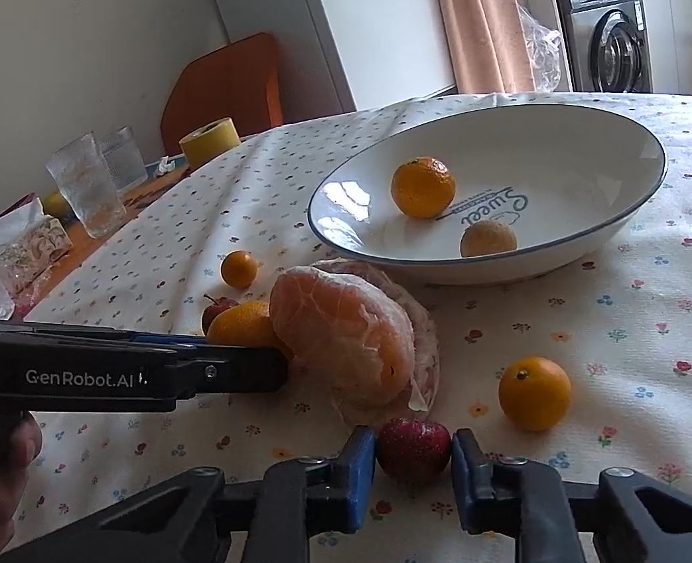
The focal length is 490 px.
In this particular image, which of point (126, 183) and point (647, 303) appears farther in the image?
point (126, 183)

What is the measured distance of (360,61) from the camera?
1.069 meters

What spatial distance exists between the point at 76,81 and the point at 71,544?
58.54 inches

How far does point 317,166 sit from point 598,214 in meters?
0.293

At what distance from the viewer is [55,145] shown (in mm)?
1206

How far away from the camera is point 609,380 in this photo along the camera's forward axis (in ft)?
0.537

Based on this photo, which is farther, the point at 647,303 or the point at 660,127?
the point at 660,127

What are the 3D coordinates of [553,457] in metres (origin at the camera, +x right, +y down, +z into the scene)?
(0.069, 0.059, 0.149)

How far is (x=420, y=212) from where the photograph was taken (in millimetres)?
297

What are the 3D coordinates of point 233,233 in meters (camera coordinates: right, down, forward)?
(-0.092, -0.039, 0.393)

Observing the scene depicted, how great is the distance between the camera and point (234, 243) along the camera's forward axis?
1.253 ft

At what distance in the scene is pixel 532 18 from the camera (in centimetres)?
131.5

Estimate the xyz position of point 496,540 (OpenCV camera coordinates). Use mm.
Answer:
(44, 79, 131)

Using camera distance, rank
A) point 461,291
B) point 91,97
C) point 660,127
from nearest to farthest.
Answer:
point 461,291 → point 660,127 → point 91,97

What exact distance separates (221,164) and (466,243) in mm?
441

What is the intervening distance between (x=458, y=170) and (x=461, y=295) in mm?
133

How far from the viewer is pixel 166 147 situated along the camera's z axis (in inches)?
54.64

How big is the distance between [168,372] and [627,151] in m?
0.265

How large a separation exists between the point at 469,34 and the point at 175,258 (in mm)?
1083

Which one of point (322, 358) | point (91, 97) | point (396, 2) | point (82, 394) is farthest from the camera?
point (91, 97)

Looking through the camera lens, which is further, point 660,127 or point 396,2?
point 396,2

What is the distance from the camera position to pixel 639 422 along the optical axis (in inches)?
5.68

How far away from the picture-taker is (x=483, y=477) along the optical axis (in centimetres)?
9.3
